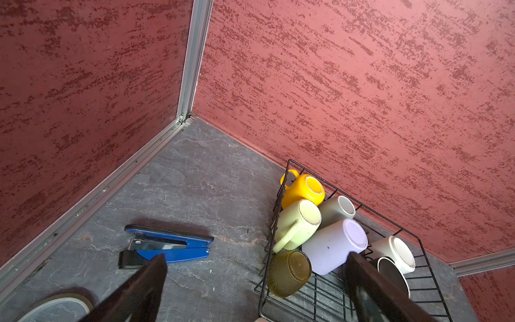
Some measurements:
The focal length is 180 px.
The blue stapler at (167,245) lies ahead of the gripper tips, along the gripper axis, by 17.1 cm.
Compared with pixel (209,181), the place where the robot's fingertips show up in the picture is lower.
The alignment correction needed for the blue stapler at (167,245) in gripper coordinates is 15.8 cm to the left and 19.0 cm down.
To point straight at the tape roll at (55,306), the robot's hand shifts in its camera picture down.
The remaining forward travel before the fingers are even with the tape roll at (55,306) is 7.9 cm.
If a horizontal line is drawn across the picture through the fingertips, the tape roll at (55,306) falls below it.
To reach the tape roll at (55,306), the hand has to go left.
